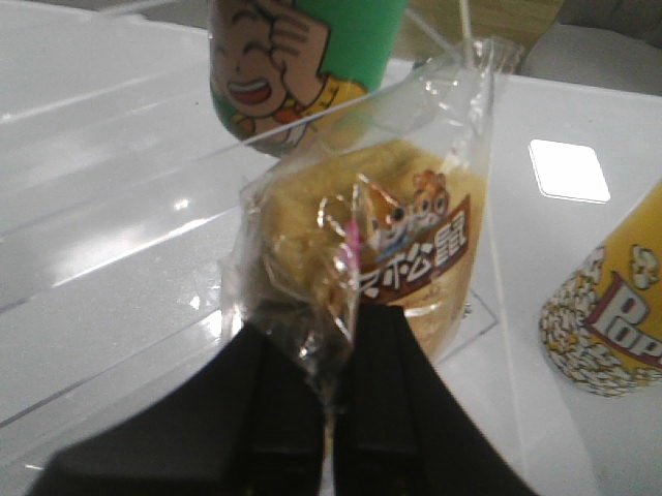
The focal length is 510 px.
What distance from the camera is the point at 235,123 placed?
19.7cm

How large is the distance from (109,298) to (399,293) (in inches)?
11.43

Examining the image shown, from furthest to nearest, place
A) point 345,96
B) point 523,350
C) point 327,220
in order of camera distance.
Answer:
point 523,350 → point 345,96 → point 327,220

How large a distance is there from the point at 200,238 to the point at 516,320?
25.7cm

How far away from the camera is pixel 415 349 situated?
9.5 cm

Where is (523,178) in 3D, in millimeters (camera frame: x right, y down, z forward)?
(187, -46, 497)

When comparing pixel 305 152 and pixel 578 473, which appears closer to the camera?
pixel 305 152

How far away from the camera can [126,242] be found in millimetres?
384

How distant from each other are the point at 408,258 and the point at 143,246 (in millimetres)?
307

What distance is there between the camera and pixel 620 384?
0.351 meters

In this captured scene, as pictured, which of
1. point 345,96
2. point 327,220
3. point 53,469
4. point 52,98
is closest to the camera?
point 53,469

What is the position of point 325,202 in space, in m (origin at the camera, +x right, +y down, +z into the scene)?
(-0.001, -0.005, 0.110)

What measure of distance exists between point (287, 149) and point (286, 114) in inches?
0.63

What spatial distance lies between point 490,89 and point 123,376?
28.6 cm

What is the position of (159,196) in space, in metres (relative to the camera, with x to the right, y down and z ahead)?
(-0.140, -0.023, 0.413)

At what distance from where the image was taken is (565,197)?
0.489m

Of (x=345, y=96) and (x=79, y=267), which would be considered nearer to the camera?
(x=345, y=96)

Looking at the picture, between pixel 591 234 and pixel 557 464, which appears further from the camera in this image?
pixel 591 234

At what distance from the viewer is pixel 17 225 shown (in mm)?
379

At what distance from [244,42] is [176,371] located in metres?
0.238

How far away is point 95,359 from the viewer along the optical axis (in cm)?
33.0

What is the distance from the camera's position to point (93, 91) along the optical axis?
0.471m

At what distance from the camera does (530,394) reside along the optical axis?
0.368 metres
